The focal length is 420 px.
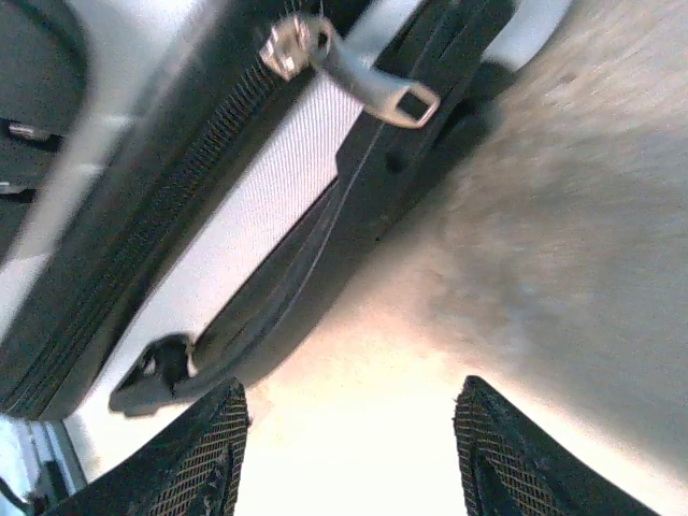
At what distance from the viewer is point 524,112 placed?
168 millimetres

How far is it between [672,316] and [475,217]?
0.074m

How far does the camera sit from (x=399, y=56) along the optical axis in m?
0.117

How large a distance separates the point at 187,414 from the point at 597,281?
0.130 meters

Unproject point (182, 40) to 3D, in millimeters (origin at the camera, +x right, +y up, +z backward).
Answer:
(-44, 59, -114)

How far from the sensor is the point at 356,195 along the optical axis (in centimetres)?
12.5

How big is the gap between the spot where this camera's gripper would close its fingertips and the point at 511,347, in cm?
8.1

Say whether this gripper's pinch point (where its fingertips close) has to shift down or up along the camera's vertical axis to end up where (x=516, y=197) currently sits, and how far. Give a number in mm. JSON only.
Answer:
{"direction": "up", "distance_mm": 55}

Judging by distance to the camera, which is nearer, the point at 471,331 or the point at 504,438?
the point at 504,438

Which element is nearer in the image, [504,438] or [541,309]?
[504,438]

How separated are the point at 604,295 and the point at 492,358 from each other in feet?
0.143

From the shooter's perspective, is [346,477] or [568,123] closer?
[568,123]

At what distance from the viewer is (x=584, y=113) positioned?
0.152m

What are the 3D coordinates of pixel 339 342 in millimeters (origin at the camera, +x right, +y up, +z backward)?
(-2, -42, -206)

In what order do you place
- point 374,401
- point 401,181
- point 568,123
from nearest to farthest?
1. point 401,181
2. point 568,123
3. point 374,401

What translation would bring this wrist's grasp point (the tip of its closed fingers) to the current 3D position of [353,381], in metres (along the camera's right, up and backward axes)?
(0.003, -0.025, -0.099)

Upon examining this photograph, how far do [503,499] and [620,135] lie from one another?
0.417 ft

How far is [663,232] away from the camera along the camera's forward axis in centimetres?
12.9

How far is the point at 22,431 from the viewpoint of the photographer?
0.507m

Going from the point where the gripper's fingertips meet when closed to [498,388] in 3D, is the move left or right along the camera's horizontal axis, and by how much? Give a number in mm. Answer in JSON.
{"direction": "right", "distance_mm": 54}

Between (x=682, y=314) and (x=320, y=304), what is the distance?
11.0cm

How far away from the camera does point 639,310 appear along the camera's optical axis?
5.06 inches

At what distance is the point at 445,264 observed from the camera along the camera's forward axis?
177 mm

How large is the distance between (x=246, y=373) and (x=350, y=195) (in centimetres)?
8.0

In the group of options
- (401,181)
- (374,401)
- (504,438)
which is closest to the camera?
(504,438)

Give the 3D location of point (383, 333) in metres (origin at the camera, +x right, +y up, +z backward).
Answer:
(0.018, -0.035, -0.190)

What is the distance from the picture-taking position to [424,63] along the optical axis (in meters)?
0.114
